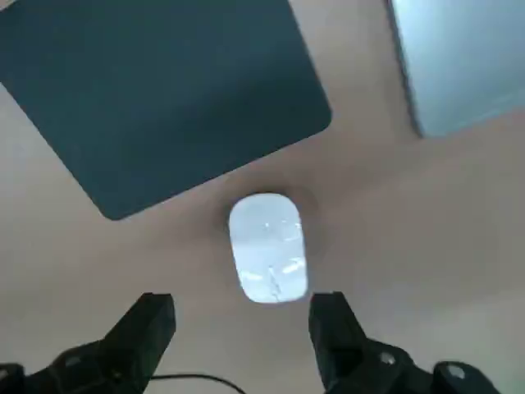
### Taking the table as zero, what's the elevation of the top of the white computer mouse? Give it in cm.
~2.1 cm.

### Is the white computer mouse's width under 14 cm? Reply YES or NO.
YES.

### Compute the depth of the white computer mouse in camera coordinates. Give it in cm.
~25.5 cm.

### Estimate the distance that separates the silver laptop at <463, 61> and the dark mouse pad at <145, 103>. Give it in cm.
~22.1 cm.

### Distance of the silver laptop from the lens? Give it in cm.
~20.6 cm.

